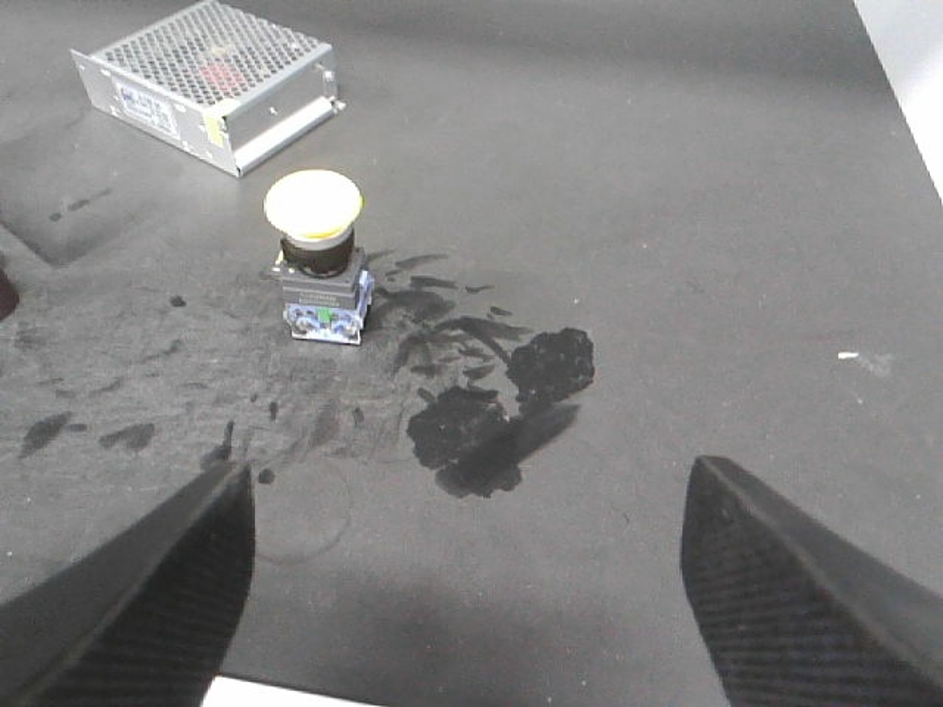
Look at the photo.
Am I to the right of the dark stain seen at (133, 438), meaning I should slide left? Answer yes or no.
yes
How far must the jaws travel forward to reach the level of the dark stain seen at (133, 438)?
17 cm forward.
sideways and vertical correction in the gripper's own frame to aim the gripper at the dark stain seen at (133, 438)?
14 cm left, then 8 cm down.
